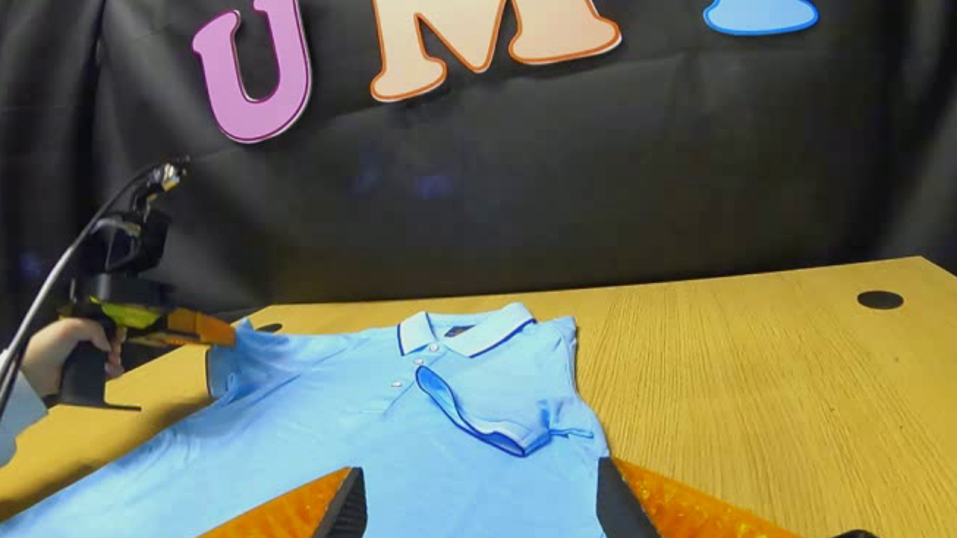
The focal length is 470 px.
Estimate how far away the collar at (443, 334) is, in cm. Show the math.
True size ≈ 14.4 cm
Edges: (399, 339), (523, 326)
Size in the image = sqrt((523 - 399)^2 + (339 - 326)^2) = 125 px
Distance = focal length * true size / size in the image = 470 * 14.4 / 125 = 54.1 cm
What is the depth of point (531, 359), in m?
0.437
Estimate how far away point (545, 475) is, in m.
0.271
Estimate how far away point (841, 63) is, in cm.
42.5
